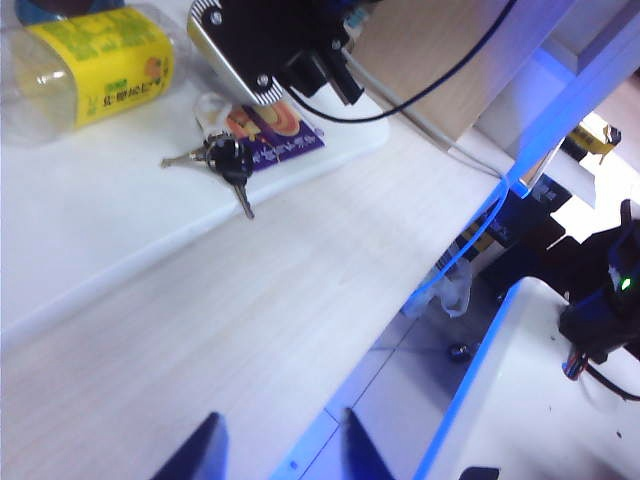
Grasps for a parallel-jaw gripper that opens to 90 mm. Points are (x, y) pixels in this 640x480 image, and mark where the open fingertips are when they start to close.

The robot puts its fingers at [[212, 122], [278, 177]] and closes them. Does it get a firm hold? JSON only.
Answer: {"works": false, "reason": "slips"}

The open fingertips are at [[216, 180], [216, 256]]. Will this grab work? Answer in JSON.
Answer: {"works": false, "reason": "misses"}

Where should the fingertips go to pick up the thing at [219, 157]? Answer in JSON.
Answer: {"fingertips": [[189, 135], [261, 192]]}

